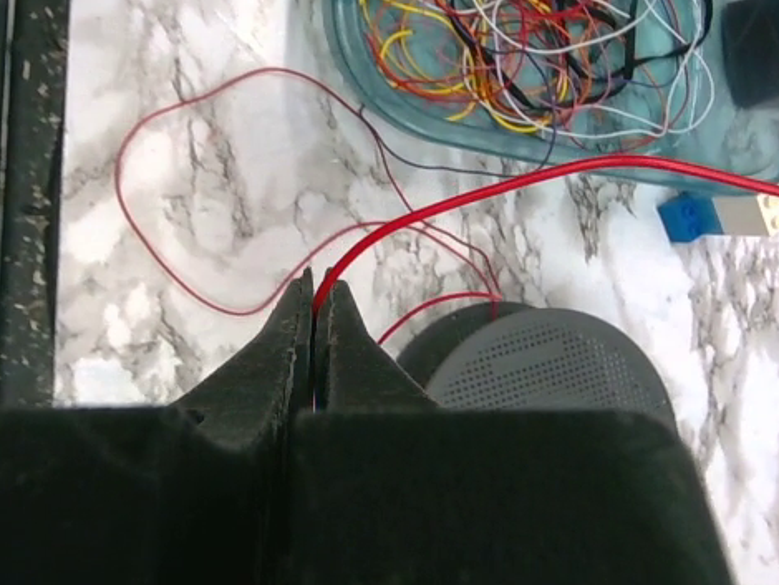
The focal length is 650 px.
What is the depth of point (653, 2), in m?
0.51
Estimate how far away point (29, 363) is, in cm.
38.8
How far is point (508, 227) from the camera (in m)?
0.48
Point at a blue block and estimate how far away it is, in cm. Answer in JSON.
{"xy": [687, 217], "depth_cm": 50.5}
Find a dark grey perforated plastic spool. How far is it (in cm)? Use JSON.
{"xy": [536, 358], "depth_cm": 40.7}
